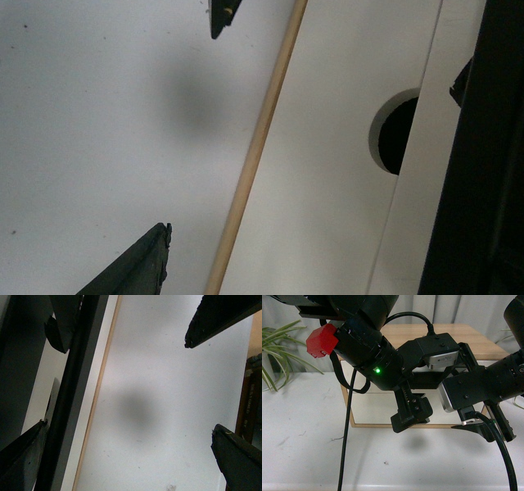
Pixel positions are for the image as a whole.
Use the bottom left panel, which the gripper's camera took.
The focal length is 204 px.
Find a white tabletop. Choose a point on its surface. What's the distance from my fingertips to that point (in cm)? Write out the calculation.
Where the fingertips would meet: at (126, 422), depth ~ 10.2 cm
White tabletop: at (150, 331), depth ~ 24.7 cm
Forward = object depth - fingertip depth = 24.7 - 10.2 = 14.5 cm
Right of the fingertips ~ 4.1 cm
Down from the fingertips ~ -8.0 cm
Straight-line distance = sqrt(forward**2 + right**2 + down**2) = sqrt(14.5**2 + 4.1**2 + (-8.0)**2) = 17.1 cm
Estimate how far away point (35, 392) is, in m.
0.12
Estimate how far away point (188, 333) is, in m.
0.12
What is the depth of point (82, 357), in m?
0.09
